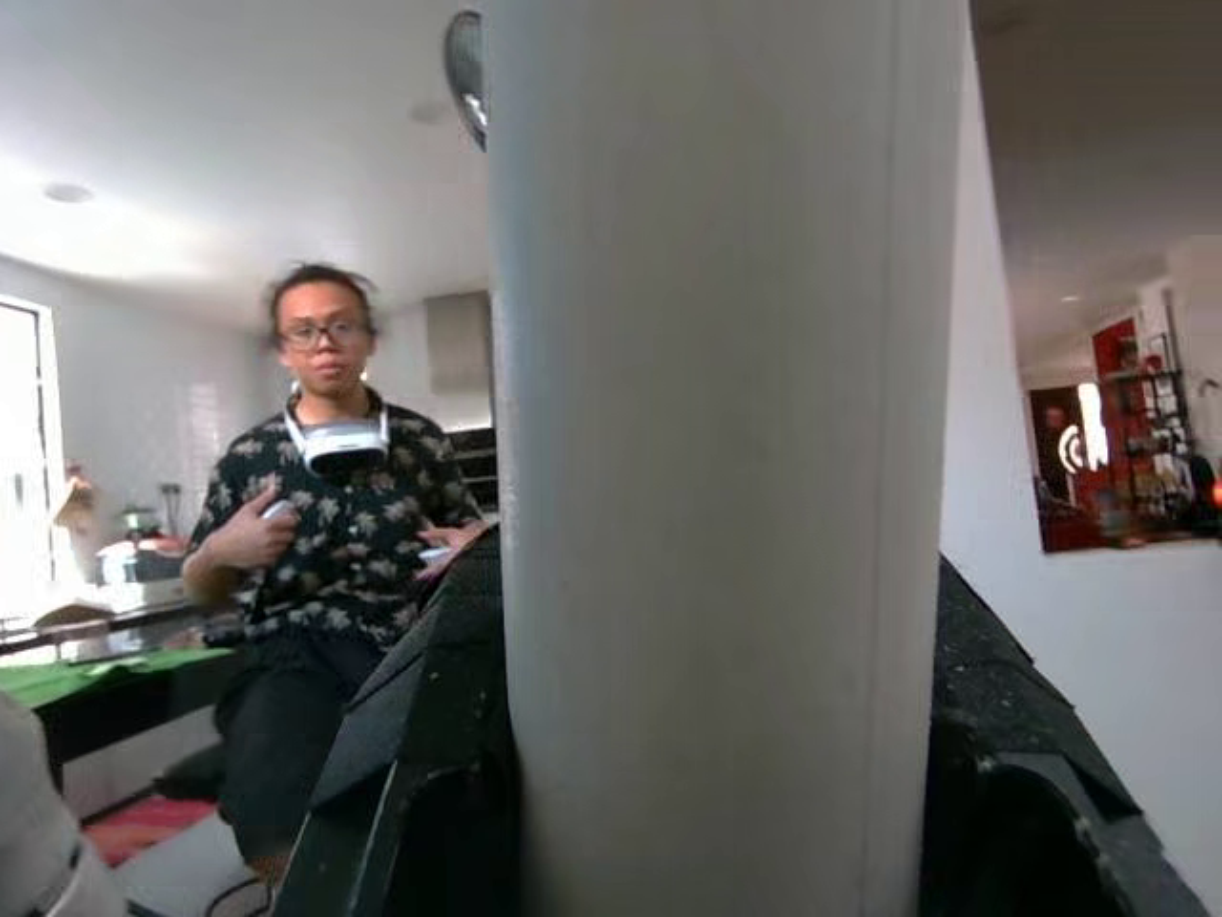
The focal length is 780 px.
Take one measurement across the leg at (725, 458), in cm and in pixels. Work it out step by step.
True size ≈ 3.4 cm
Edges: (501, 458), (942, 458)
Apparent size = 942 − 501 = 441 px
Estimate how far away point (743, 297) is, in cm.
5.3
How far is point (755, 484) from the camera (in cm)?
5.4
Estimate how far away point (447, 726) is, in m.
0.06
